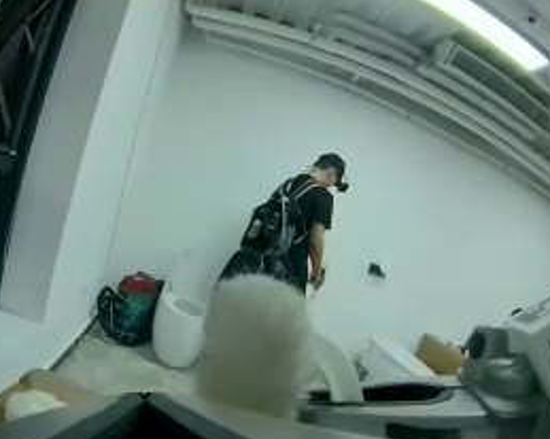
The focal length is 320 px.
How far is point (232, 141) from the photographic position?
8.785 ft

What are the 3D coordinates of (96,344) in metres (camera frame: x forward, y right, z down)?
(1.853, -1.173, 0.878)

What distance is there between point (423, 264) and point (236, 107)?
2.318 meters

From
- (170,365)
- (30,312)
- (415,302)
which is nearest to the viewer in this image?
(30,312)

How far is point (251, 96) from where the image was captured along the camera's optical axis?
2.719m

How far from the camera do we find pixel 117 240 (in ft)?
7.169

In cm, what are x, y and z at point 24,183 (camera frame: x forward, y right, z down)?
(98.9, -95.5, -16.5)

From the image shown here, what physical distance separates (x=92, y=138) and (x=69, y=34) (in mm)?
452

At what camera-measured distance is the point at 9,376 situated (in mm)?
801

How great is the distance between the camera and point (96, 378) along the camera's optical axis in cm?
151.4

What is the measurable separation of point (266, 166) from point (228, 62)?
37.49 inches

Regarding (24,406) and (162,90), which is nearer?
(24,406)

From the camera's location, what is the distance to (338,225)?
9.825 ft

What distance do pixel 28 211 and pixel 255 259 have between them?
4.437ft

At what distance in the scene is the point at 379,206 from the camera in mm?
3109

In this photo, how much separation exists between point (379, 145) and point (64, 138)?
2717mm

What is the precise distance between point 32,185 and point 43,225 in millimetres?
172

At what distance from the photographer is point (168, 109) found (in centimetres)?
250.8

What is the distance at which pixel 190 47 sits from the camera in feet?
8.359

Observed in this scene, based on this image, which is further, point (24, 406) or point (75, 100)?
point (75, 100)

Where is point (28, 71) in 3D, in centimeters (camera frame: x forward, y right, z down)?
(94.0, -89.8, -62.1)

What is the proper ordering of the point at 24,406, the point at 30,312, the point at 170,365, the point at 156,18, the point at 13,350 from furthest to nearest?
1. the point at 170,365
2. the point at 156,18
3. the point at 30,312
4. the point at 13,350
5. the point at 24,406

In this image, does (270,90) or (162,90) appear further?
(270,90)
